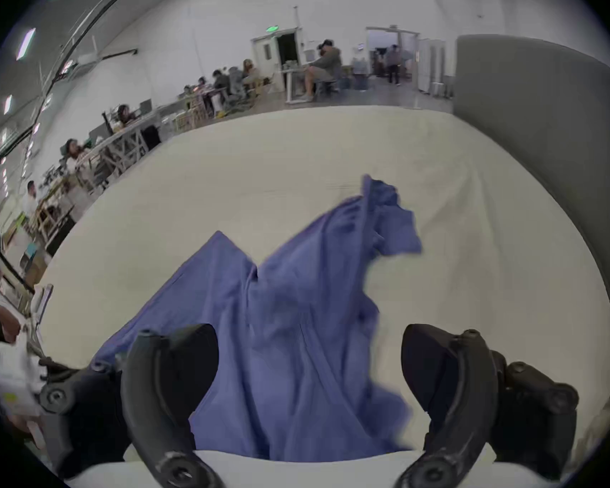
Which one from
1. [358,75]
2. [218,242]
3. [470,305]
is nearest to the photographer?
[470,305]

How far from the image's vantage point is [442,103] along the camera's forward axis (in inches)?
133.13

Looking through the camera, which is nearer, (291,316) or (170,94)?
(291,316)

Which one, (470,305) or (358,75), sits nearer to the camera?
(470,305)

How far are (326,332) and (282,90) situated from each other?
7.203 meters

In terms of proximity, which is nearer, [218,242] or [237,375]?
[237,375]

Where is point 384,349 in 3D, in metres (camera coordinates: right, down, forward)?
(0.085, 0.116, 0.191)

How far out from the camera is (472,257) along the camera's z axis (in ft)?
0.795

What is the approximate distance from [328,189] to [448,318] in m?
0.316

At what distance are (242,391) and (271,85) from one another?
6.885 meters

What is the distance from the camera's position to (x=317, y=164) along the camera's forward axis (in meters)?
0.480

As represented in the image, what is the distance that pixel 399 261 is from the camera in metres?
0.263

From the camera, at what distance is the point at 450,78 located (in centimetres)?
350.1

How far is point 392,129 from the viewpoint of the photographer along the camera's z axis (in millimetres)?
618

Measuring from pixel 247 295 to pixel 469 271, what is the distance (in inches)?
12.54

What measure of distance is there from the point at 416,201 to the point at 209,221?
1.345ft

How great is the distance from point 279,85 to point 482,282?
284.97 inches

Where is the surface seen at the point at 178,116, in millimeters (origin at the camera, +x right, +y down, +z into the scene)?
(-3161, -3084, 3696)

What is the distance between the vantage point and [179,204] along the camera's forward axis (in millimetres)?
456

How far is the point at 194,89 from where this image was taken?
11.686ft

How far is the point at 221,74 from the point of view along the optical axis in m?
3.090

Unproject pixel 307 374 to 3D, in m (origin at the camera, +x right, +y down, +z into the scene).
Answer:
(0.002, 0.135, 0.182)

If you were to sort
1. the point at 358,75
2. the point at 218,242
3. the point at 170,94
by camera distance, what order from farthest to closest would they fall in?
1. the point at 170,94
2. the point at 358,75
3. the point at 218,242
